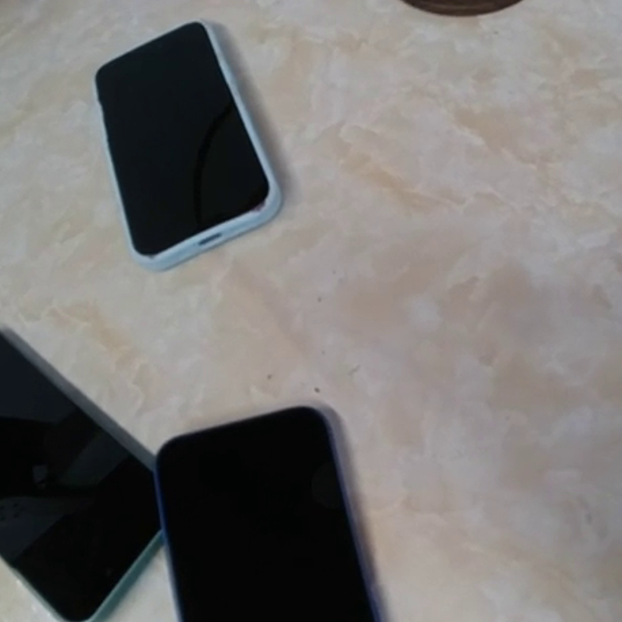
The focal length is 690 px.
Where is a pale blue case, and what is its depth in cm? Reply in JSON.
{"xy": [186, 141], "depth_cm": 33.0}
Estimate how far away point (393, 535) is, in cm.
25.0
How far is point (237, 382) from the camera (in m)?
0.284
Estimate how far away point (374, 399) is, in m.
0.273
